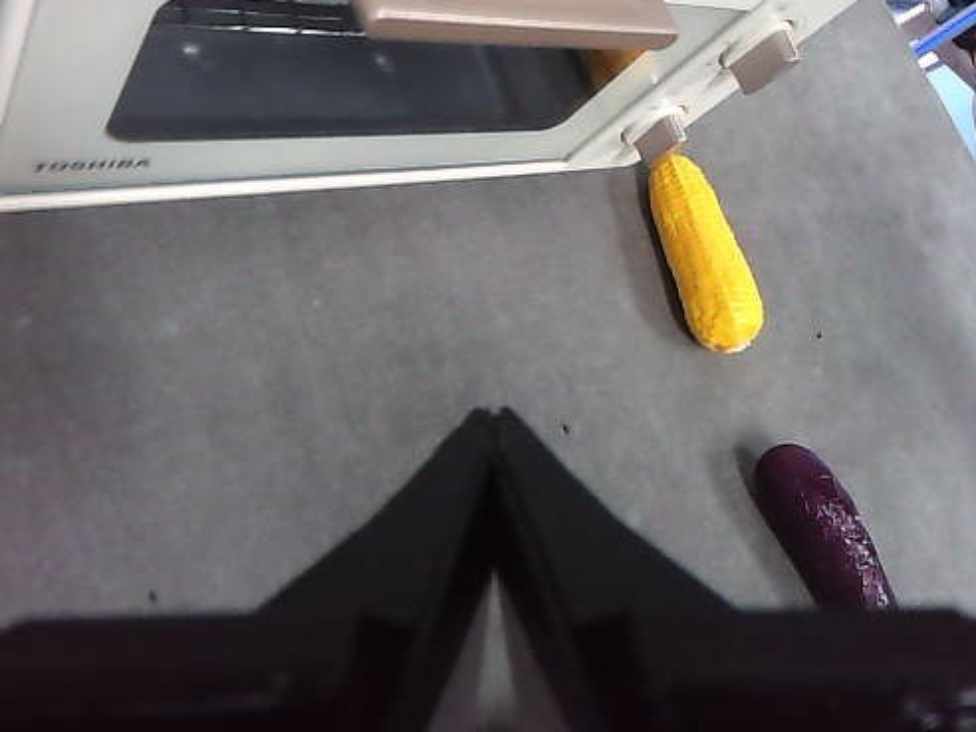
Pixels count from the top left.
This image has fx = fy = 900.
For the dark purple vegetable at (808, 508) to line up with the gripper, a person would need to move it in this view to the left.
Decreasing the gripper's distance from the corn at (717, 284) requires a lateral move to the right.
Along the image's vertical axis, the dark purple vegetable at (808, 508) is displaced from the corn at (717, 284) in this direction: down.
